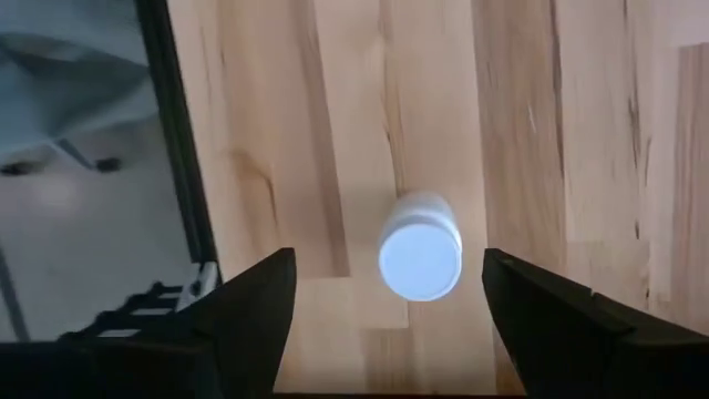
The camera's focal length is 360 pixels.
What is the true 3D distance from pixel (653, 156) to pixel (434, 211)? Give it in m. Round it.
0.13 m

Roughly how much farther back than pixel (483, 61) is pixel (260, 244)? Give it in m. Round it.
0.05 m

Depth estimate for pixel (234, 234), please. Give it in m. Round it.
0.26 m

What's the z-distance of pixel (224, 280) from the camera? Give it in m. Round it.
0.27 m

How much distance separates the camera from pixel (434, 211)? Give it in m. Round it.
0.18 m

Estimate how far from the lens pixel (653, 156) is. Give it in m. Round it.
0.19 m

